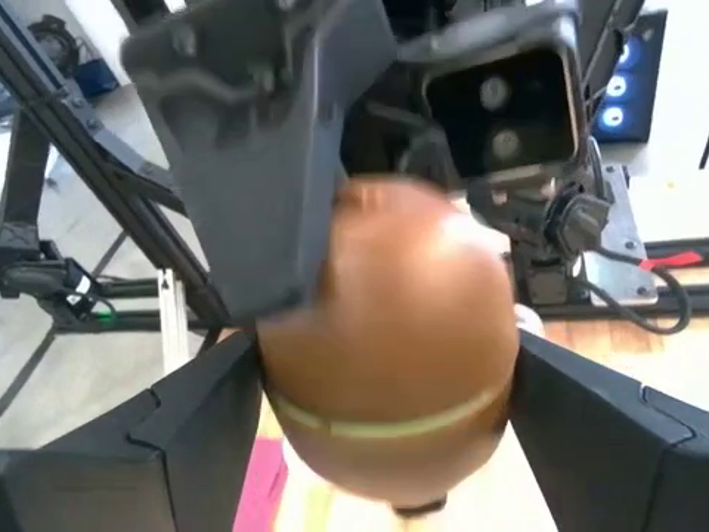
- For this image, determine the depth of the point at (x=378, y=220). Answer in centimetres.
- roughly 8 centimetres
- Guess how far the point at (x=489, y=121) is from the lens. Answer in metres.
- roughly 0.15 metres
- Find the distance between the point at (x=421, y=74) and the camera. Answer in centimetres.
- roughly 14 centimetres
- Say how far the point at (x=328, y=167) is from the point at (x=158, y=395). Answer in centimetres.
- roughly 4 centimetres
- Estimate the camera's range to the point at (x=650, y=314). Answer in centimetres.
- roughly 40 centimetres
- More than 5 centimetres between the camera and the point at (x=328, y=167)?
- yes
